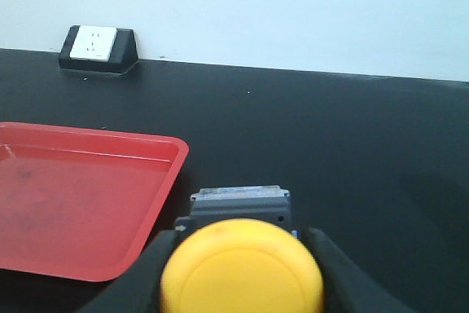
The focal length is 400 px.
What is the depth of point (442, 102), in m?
0.768
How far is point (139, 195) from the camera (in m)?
0.541
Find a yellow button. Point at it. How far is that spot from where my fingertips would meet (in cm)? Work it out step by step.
Where the fingertips would meet: pixel (238, 259), depth ≈ 12.0 cm
Yellow button: pixel (243, 285), depth ≈ 8.6 cm
Forward = object depth − fingertip depth = 8.6 − 12.0 = -3.4 cm
Right of the fingertips ≈ 0.1 cm
Down from the fingertips ≈ -0.3 cm
Total distance = √(forward² + right² + down²) = √((-3.4)² + 0.1² + (-0.3)²) = 3.4 cm
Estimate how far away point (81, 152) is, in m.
0.620
